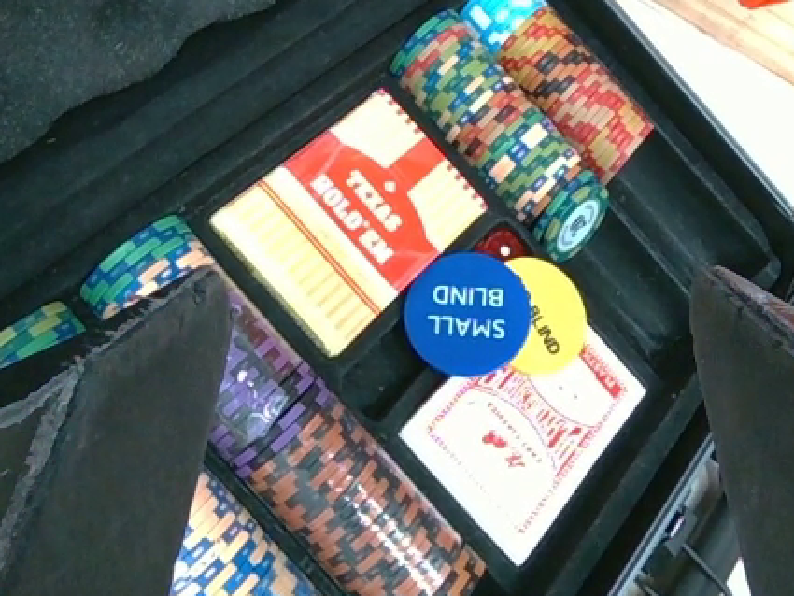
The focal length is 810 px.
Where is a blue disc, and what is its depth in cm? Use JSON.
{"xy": [469, 305], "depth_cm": 30.8}
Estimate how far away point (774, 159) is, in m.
0.463
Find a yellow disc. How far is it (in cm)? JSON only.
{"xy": [552, 350], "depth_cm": 31.8}
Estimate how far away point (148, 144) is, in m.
0.251
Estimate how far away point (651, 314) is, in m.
0.367
